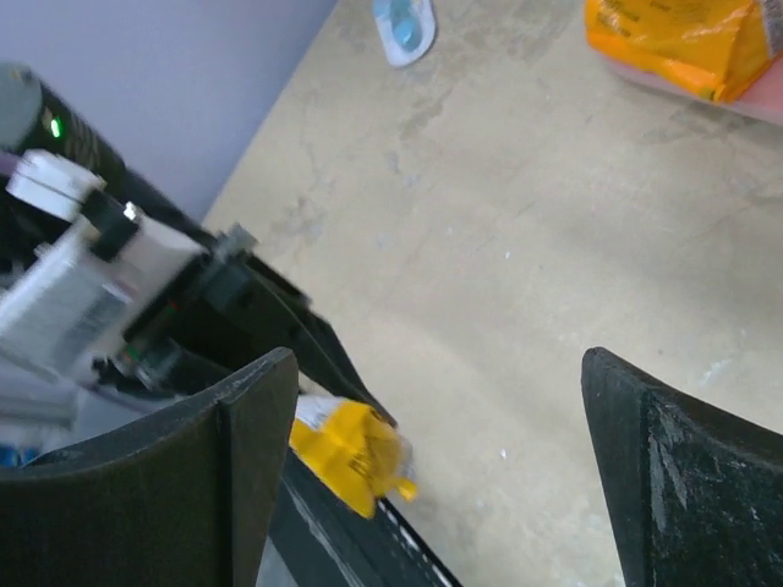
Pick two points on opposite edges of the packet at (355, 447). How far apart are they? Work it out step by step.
Actual size ≈ 3.5 cm
Edges: (322, 481), (383, 419)
Apparent size = √((383 - 322)² + (481 - 419)²) = 87 px
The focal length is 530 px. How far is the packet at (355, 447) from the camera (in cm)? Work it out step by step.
Depth = focal length · actual size / apparent size = 530 · 3.5 / 87 = 21.3 cm
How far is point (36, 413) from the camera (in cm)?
74.6
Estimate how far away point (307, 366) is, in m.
0.257
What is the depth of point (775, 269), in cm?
34.3
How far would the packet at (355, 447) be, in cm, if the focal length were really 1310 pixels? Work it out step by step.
Depth = focal length · actual size / apparent size = 1310 · 3.5 / 87 = 52.7 cm
